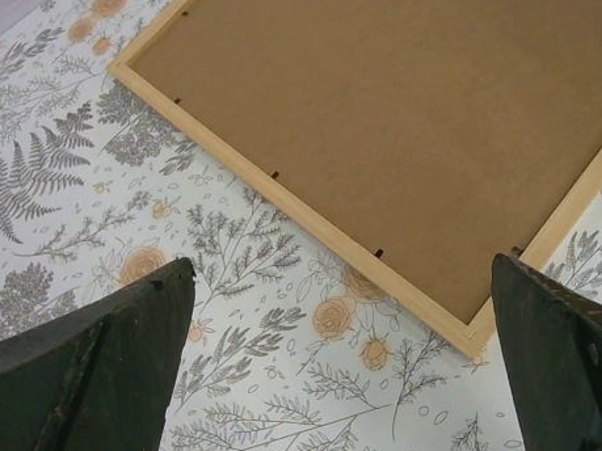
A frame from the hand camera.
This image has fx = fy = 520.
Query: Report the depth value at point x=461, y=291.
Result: around 339 mm
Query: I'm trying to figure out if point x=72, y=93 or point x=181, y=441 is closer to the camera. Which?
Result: point x=181, y=441
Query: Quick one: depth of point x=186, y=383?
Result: around 381 mm
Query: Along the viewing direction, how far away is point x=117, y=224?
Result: around 444 mm
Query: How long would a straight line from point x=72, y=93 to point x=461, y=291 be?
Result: around 408 mm
